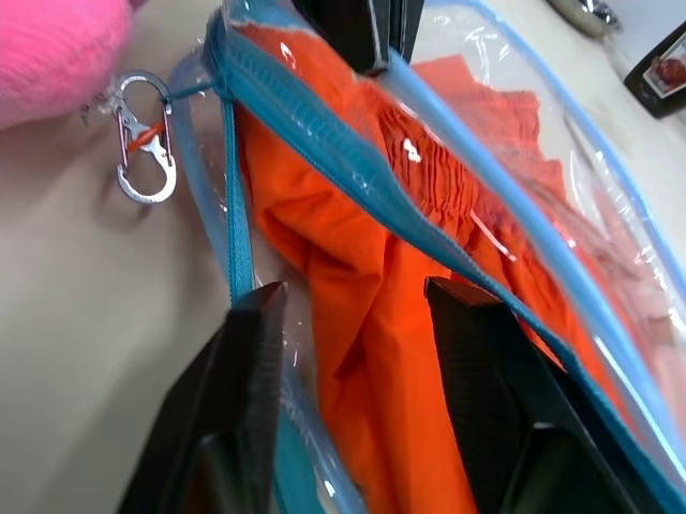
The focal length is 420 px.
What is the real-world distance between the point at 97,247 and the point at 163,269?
0.068ft

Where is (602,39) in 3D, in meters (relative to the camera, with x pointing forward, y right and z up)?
(0.599, 0.383, 0.315)

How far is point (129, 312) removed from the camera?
0.13m

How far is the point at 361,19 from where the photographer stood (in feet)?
0.30

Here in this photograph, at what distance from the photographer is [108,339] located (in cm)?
12.1

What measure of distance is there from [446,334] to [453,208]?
9.4 centimetres

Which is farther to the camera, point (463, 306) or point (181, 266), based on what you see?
point (181, 266)

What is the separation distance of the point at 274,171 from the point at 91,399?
0.266 ft

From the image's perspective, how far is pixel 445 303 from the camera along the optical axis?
86 mm

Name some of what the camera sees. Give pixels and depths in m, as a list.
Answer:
- cloth (364, 322): 0.128 m

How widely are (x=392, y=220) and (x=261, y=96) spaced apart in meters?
0.04

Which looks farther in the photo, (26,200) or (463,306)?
(26,200)

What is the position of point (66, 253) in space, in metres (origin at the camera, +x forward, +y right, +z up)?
(0.127, -0.082, 0.001)

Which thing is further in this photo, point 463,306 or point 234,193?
point 234,193

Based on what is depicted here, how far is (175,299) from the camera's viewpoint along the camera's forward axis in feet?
0.45

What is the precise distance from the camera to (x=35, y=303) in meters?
0.12

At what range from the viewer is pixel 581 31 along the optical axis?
574mm

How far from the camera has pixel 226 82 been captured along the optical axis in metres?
0.10
